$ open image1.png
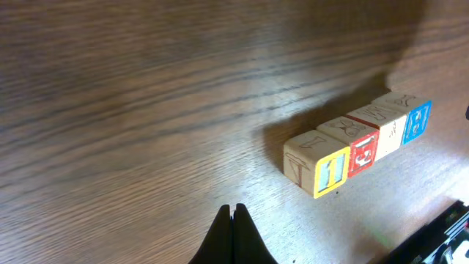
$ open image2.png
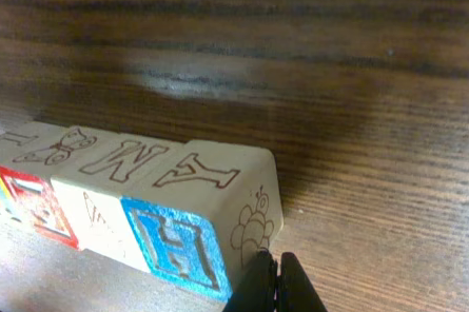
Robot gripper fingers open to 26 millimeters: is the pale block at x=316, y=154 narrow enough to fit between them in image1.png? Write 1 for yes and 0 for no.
0
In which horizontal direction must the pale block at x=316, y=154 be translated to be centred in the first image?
left
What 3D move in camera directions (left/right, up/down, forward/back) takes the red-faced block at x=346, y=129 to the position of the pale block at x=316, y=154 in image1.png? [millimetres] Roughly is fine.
27 millimeters left, 16 millimeters down, 19 millimeters back
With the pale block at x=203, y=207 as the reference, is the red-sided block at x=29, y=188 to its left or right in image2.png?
left
